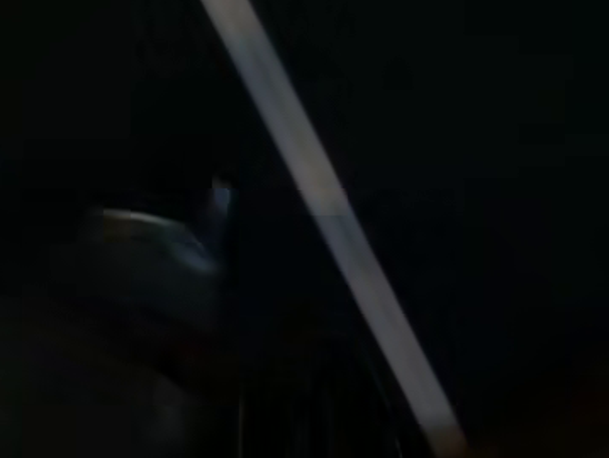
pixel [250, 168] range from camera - 27.1 in
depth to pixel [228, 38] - 26.2 in
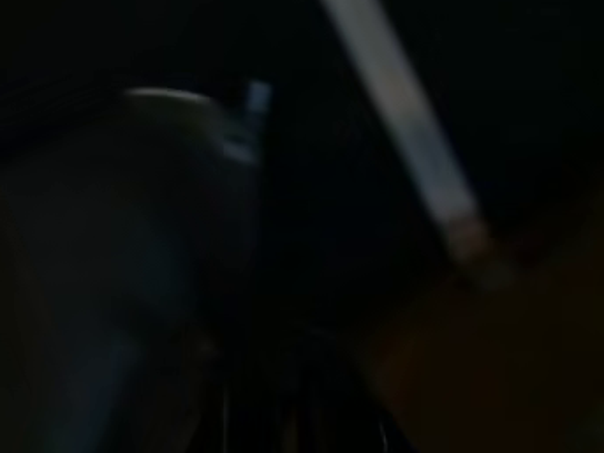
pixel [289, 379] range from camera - 3.6 in
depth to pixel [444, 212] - 26.5 in
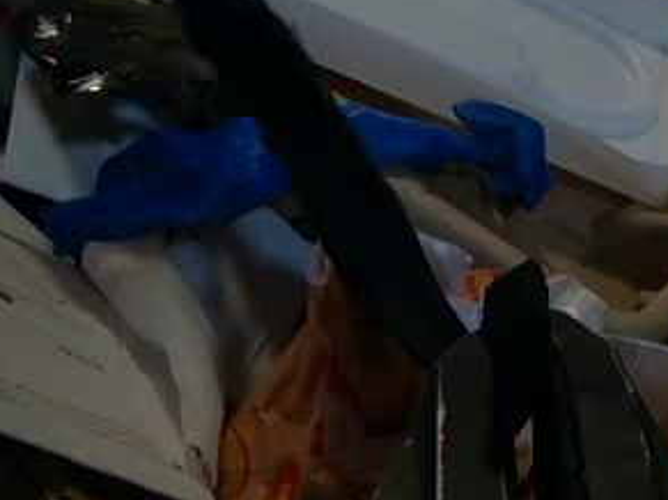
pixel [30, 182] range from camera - 9.1 in
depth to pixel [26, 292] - 7.7 in
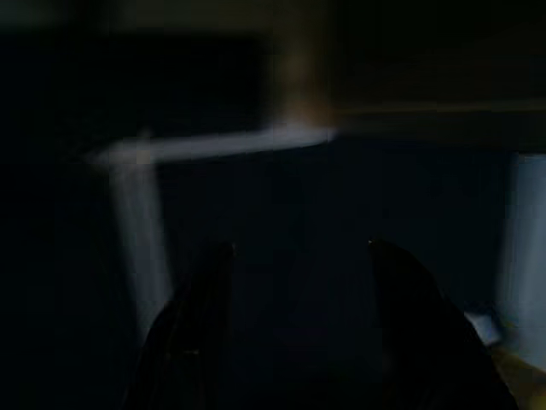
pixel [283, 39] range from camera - 30.7 in
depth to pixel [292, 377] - 30.7 in
